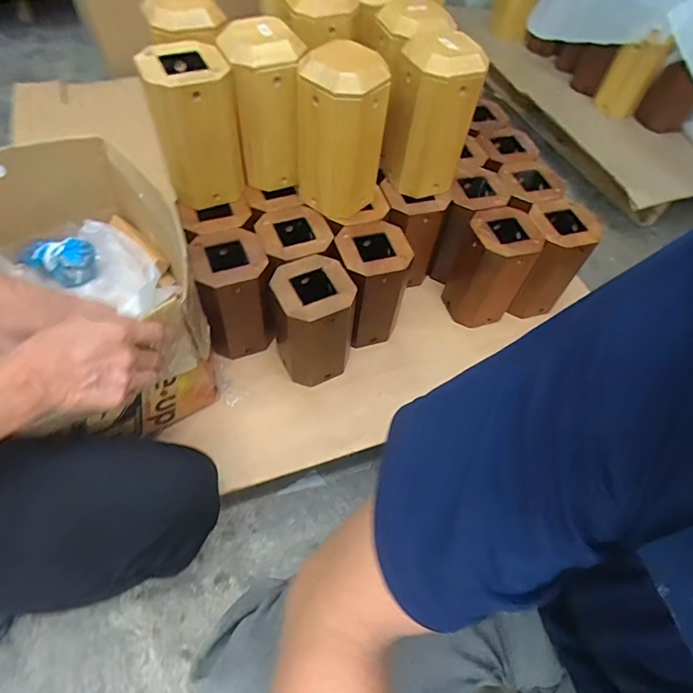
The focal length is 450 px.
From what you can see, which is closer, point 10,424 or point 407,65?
point 10,424

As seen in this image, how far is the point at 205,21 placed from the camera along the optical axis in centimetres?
58.7

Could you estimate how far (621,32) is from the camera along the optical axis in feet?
3.563

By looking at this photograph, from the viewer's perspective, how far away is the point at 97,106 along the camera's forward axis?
103.2cm

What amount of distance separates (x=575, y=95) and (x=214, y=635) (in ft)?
4.737

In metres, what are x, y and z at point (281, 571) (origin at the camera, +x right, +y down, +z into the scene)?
(-0.093, 0.324, 0.642)

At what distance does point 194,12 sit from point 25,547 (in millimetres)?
637

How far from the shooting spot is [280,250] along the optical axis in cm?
60.5

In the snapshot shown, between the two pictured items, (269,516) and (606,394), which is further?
(269,516)

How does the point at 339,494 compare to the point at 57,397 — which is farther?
the point at 339,494

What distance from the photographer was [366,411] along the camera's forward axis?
67.6 centimetres

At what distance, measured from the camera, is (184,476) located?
0.483 m

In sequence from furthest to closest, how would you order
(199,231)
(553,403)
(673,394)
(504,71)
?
1. (504,71)
2. (199,231)
3. (553,403)
4. (673,394)

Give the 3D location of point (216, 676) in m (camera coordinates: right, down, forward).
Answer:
(-0.083, 0.209, 0.283)

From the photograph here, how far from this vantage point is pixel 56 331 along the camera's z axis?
400mm

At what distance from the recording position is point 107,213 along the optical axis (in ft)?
2.391

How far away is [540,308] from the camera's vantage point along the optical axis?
77.6cm

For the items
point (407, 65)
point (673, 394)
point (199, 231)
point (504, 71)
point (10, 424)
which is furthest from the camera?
point (504, 71)

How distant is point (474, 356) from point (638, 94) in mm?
944

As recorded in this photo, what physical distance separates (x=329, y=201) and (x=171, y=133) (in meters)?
0.229

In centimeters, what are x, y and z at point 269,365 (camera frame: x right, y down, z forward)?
(-12.1, 3.1, 70.6)

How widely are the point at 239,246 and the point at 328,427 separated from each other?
28.7 cm

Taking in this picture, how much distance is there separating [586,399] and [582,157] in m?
1.236
